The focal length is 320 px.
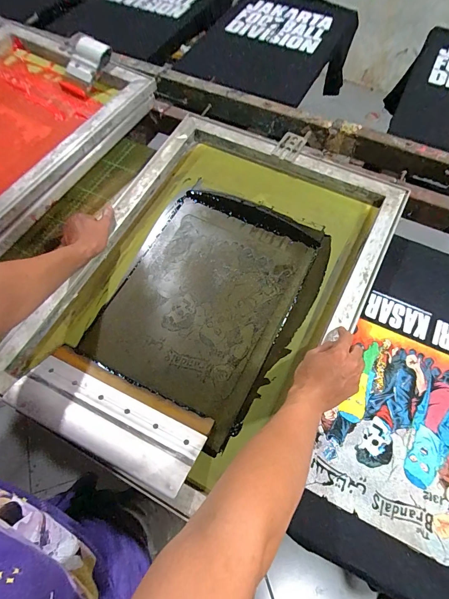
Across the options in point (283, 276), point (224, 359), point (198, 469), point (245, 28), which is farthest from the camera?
point (245, 28)

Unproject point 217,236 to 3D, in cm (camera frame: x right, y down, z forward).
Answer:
(-1.7, -12.2, 65.6)

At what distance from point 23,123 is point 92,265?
0.371 meters

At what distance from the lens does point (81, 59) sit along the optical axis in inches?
30.24

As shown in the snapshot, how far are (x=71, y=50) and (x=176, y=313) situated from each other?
2.275 ft

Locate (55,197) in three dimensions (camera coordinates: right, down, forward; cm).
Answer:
(-36.0, -21.1, 67.7)

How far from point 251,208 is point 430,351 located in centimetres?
44.2

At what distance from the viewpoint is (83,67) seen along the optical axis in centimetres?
76.8

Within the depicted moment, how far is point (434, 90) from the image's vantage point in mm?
983

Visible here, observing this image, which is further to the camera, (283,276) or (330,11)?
(330,11)

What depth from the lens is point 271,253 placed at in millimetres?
642

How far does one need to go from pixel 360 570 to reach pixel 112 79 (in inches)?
41.83

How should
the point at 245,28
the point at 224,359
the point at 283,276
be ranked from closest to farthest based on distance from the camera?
1. the point at 224,359
2. the point at 283,276
3. the point at 245,28

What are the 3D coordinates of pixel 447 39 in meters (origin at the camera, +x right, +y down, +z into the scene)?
(0.713, -0.823, 1.113)

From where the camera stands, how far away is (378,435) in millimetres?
497

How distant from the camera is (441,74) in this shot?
1.008 m

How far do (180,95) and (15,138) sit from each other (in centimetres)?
44.1

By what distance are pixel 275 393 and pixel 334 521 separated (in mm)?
199

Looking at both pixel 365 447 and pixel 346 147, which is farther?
pixel 346 147

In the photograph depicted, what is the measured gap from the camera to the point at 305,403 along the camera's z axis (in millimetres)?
423

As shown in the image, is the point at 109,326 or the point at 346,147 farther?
the point at 346,147

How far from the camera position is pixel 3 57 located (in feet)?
2.667

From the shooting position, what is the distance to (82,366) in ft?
1.700
